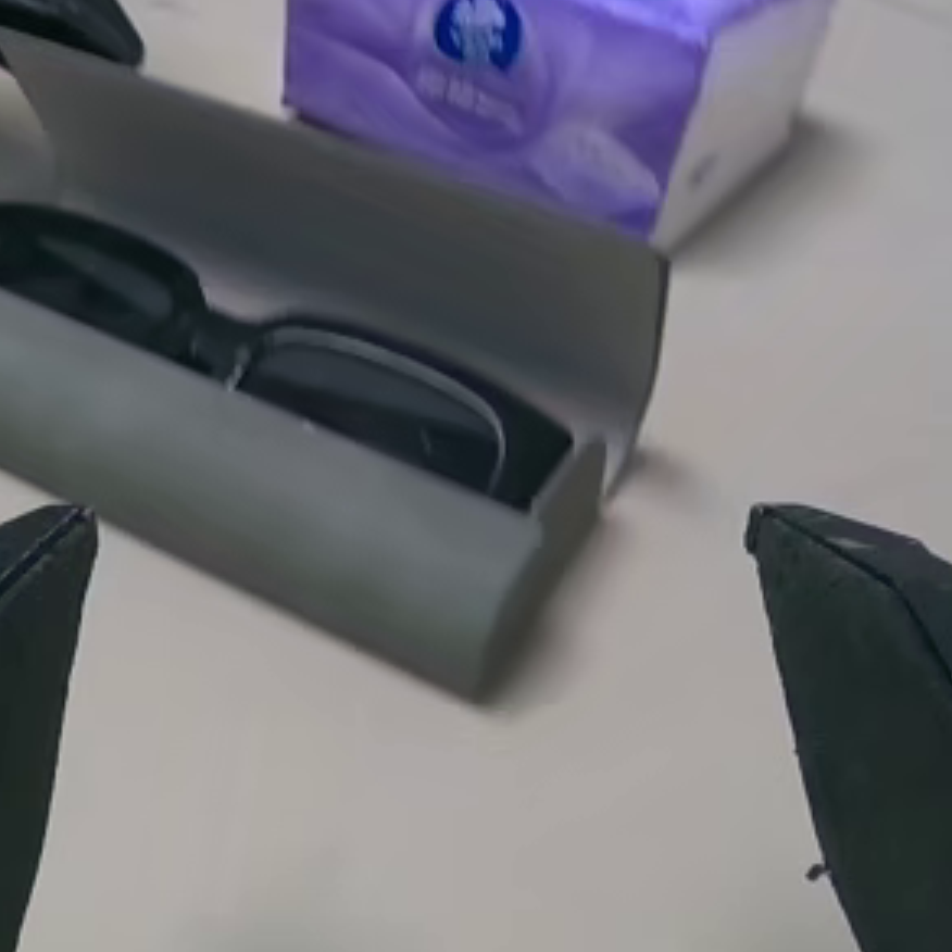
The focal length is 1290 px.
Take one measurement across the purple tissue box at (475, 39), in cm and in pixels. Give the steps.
Real span: about 13.8 cm
Endpoints: (289, 5), (796, 99)
Span in the image = sqrt((796 - 289)^2 + (99 - 5)^2) = 516 px
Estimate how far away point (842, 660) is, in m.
0.105
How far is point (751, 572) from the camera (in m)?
0.241
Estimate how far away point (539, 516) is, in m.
0.215
